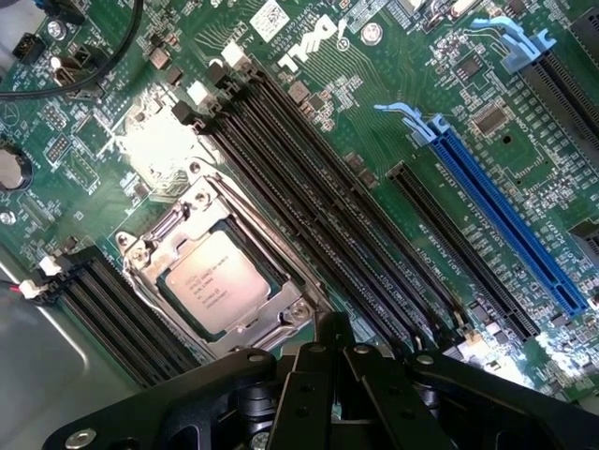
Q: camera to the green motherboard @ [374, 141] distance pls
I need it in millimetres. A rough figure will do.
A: about 152 mm
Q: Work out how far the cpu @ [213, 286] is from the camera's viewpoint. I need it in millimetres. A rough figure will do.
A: about 174 mm
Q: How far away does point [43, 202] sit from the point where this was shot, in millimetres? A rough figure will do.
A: about 192 mm
